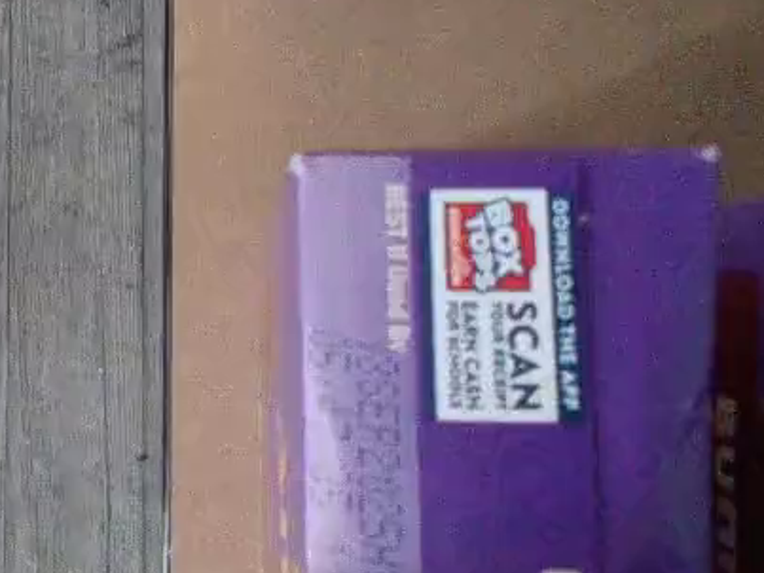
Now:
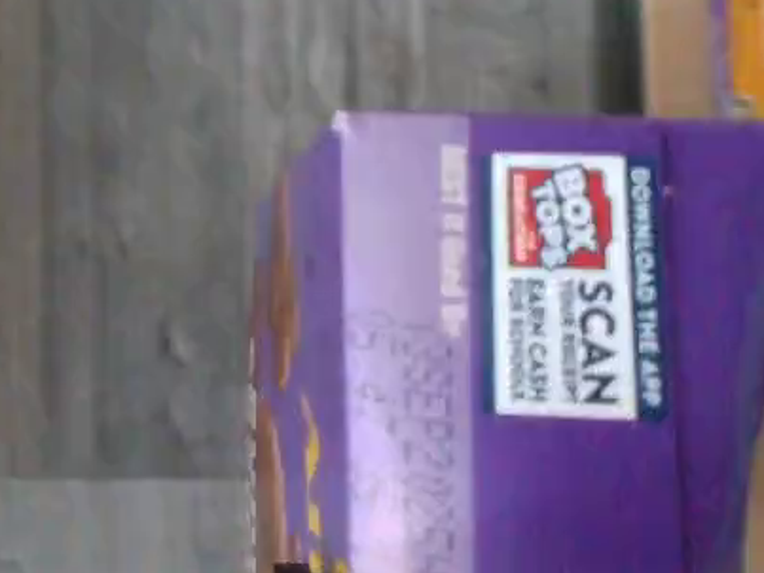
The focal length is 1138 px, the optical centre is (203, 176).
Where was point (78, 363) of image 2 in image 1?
out of view
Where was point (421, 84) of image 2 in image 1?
out of view
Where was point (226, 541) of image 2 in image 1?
out of view
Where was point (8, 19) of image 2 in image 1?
out of view
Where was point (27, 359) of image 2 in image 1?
out of view
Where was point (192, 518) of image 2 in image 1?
out of view
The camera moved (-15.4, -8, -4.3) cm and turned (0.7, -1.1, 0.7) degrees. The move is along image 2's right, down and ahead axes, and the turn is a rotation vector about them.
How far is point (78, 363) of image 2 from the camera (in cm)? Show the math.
Match in image 1: out of view, so can't triangulate
Depth ~ 45.4 cm
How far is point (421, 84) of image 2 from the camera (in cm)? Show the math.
Match in image 1: out of view, so can't triangulate
Depth ~ 45.7 cm
